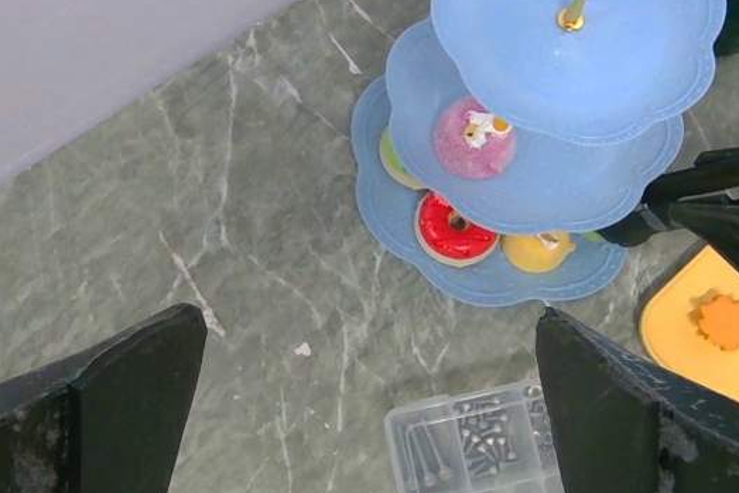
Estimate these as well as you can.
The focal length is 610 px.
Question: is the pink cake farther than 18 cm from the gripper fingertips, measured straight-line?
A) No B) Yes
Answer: B

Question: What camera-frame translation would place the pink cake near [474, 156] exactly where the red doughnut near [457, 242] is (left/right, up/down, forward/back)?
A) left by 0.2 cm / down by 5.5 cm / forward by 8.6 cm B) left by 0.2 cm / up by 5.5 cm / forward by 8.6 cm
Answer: A

